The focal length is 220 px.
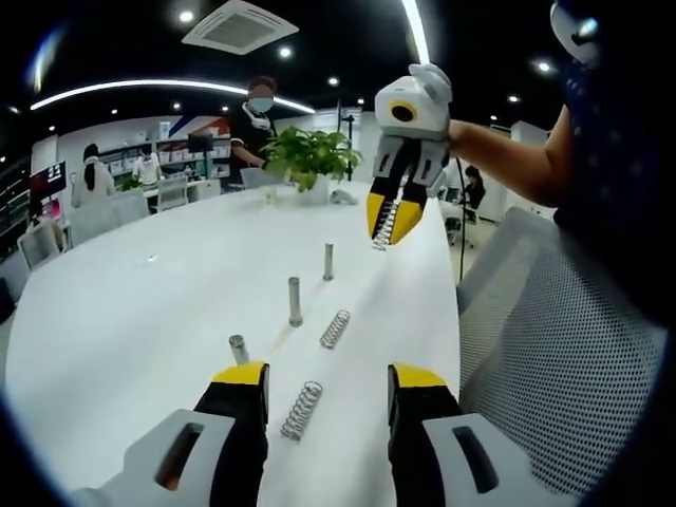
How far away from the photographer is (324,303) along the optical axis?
0.29m

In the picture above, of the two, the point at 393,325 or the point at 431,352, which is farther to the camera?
the point at 393,325

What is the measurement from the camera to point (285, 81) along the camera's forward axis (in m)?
3.31

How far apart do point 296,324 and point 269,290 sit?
0.09 metres

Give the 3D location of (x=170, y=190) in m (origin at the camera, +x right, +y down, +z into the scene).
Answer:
(-2.025, -0.883, 2.108)

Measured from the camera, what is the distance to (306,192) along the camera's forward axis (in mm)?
864

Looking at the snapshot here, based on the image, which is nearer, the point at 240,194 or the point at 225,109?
the point at 240,194

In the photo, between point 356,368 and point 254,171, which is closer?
point 356,368

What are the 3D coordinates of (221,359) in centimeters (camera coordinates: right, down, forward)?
(-11.3, 9.7, 18.6)

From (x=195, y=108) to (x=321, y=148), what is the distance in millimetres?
4664

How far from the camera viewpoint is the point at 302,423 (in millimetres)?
137

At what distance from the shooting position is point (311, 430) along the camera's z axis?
0.13 m

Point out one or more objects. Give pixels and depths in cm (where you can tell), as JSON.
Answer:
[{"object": "spring", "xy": [301, 410], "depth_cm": 14.7}, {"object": "grey mesh chair", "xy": [549, 317]}, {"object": "potted plant", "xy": [308, 158], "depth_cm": 73.8}]

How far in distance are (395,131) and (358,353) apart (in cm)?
24.3

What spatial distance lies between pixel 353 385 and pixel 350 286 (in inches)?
6.66

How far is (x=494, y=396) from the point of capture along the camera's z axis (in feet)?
0.47

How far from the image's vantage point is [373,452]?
116 millimetres

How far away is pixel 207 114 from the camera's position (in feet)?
11.29
